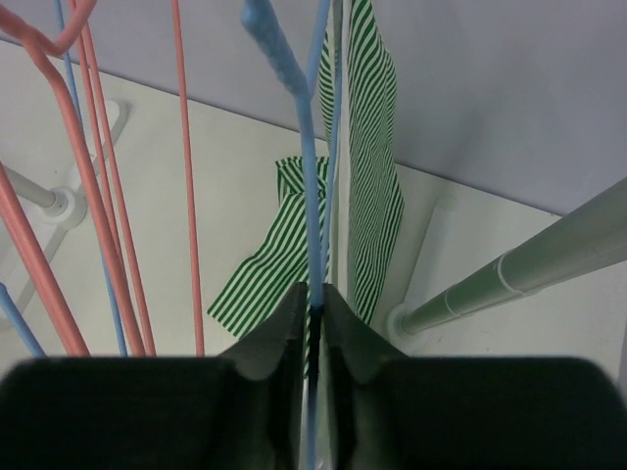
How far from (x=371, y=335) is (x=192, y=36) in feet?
1.60

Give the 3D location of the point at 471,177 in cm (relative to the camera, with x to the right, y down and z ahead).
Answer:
(21.6, -8.6, 53.5)

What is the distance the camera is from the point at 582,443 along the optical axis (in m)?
0.03

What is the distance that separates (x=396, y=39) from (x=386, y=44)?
1.2cm

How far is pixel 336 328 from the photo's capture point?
0.10m

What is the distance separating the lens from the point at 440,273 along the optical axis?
0.52 m

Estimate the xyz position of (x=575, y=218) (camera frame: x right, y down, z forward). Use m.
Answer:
(0.080, -0.006, 0.118)

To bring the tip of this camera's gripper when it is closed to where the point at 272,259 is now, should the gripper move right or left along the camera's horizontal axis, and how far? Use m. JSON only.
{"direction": "left", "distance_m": 0.058}

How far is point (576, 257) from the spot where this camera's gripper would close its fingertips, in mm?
91

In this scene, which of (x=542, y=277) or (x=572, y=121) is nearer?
(x=542, y=277)

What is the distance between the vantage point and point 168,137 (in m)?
0.59

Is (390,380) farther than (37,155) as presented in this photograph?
No

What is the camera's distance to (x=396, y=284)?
1.691 ft

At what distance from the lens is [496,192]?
0.54 m

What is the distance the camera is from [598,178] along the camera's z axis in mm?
438

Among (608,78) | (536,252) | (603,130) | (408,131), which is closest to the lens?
(536,252)

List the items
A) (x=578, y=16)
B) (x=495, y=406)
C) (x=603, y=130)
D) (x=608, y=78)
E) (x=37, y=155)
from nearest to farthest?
(x=495, y=406) < (x=578, y=16) < (x=608, y=78) < (x=603, y=130) < (x=37, y=155)

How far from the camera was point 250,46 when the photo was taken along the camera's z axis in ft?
1.46

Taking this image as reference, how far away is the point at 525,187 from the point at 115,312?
22.66 inches

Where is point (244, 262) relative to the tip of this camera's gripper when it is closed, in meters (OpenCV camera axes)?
(-0.097, 0.013, 0.374)

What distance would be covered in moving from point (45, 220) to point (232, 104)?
31.5 centimetres

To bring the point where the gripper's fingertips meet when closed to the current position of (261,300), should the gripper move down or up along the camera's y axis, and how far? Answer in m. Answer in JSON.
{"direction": "down", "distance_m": 0.061}

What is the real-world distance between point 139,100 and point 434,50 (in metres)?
0.47

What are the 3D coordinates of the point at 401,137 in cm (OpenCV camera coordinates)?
(11.1, -13.5, 50.7)

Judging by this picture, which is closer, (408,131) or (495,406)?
(495,406)

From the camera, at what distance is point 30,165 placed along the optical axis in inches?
23.09

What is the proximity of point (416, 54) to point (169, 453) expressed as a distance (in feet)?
1.32
